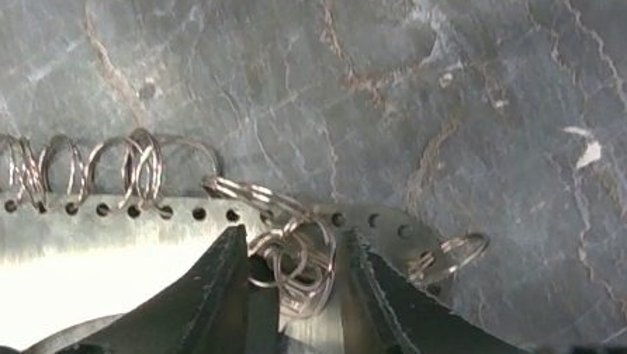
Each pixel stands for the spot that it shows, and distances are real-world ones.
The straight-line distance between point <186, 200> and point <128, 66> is 4.5 centimetres.
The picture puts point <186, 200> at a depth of 17.7 centimetres.
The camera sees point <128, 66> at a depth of 18.3 centimetres.
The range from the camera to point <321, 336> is 17.3 centimetres.
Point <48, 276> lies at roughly 18.4 centimetres from the camera.
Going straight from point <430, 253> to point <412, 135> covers 3.3 centimetres.
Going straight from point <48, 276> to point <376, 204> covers 10.2 centimetres.
